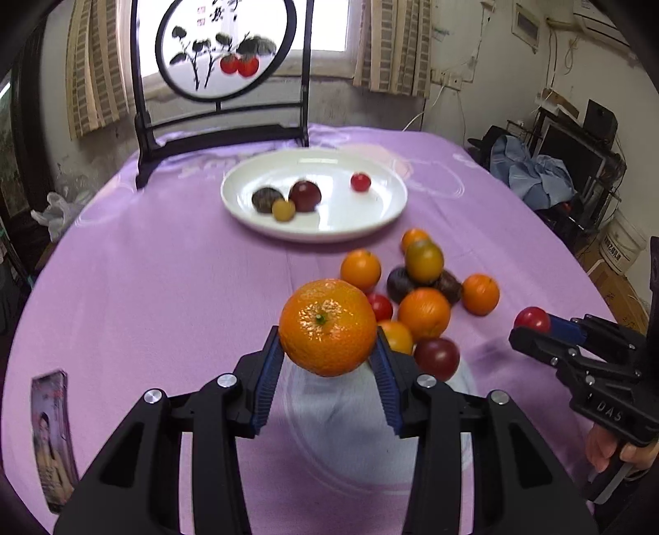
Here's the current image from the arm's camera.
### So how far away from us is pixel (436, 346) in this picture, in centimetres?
about 16.7 cm

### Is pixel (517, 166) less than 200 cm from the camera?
yes

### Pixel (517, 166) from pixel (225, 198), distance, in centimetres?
about 118.0 cm

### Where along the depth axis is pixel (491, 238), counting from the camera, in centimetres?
about 31.6 cm

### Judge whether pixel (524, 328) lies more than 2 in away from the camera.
yes

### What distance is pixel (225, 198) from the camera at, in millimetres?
about 285 mm

